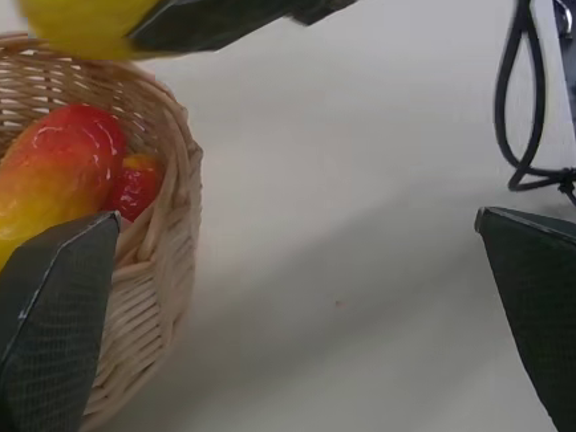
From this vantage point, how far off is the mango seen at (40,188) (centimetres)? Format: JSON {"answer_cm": 22.1}
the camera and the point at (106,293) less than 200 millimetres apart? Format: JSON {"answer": true}
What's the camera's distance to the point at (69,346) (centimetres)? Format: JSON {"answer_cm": 7.2}
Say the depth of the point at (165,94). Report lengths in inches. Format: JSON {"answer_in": 10.3}
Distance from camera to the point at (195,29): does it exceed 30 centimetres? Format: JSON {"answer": false}
